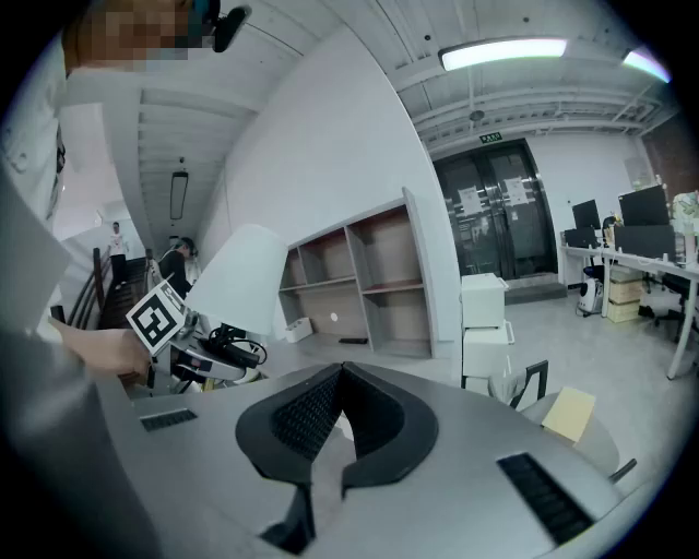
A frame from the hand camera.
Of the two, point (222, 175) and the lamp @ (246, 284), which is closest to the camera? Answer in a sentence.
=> The closer one is the lamp @ (246, 284).
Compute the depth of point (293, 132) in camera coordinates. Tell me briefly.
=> Looks like 851 millimetres.
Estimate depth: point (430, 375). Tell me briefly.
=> About 462 millimetres.
